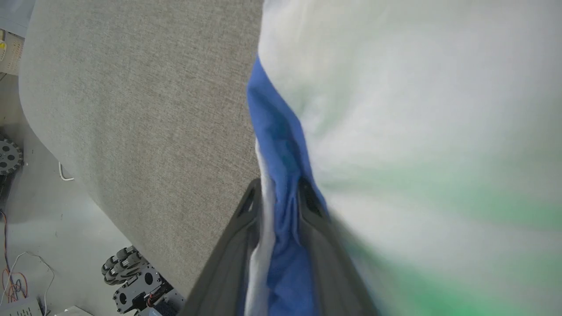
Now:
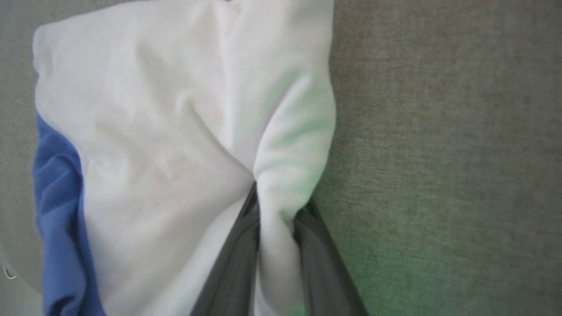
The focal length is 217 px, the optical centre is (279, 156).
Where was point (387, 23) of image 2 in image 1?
out of view
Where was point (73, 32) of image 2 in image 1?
out of view
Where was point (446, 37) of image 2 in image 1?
out of view
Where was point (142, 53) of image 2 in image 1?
out of view
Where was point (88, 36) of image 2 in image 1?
out of view
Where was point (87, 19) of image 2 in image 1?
out of view
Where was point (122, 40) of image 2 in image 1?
out of view
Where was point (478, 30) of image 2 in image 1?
out of view
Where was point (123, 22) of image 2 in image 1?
out of view
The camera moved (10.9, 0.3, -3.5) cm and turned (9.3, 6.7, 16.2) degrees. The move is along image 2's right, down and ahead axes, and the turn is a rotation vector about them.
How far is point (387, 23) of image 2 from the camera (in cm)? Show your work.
In image 1: out of view, so can't triangulate
Depth by eye ≈ 8.9 cm
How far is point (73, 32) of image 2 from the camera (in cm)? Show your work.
In image 1: out of view, so can't triangulate
Depth by eye ≈ 15.1 cm
